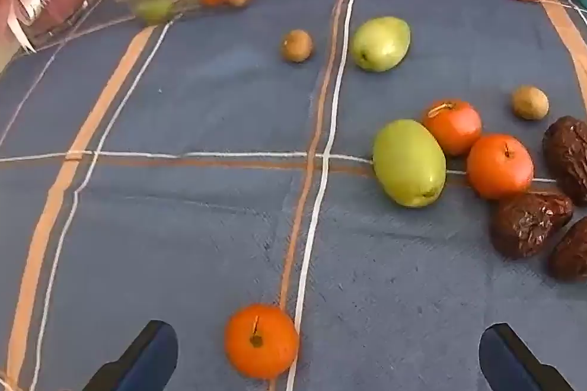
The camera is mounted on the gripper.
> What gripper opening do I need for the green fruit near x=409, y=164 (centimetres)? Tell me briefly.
The green fruit near x=409, y=164: about 3.9 centimetres.
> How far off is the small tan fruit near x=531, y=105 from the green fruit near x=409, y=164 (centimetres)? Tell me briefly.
10.7 centimetres or so.
